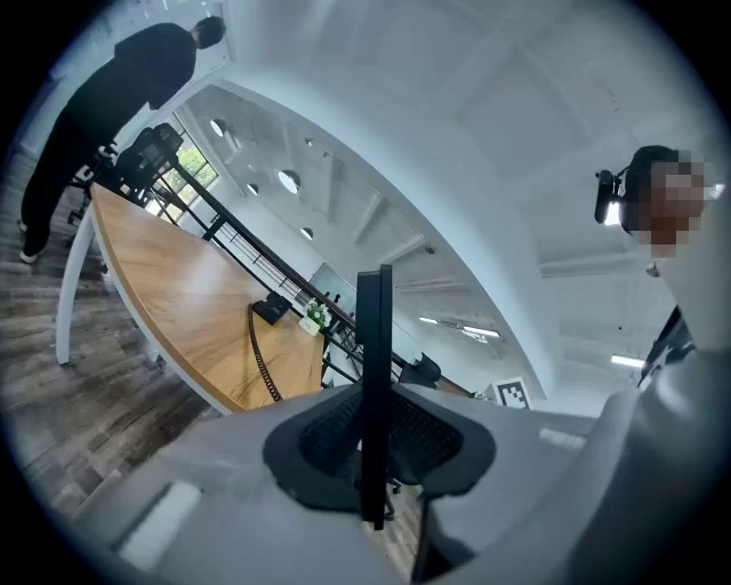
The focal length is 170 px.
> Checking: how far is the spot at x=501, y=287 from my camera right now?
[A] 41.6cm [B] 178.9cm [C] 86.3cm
B
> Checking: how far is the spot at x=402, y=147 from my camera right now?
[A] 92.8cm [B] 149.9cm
B
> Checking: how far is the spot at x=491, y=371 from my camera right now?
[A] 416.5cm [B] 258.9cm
A
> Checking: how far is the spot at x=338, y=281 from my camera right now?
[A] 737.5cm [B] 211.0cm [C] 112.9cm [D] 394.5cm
A
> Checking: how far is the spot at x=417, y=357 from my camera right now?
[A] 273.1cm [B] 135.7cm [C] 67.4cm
B
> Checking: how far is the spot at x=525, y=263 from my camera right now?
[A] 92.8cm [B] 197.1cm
B
